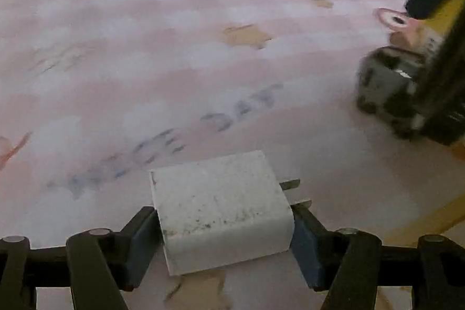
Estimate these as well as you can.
Does hugging the left side of the frame give less or more clearance from the car than hugging the right side?
[1] more [2] less
1

Is it untrue that the car is not left of the white plug-in charger?
[1] yes [2] no
2

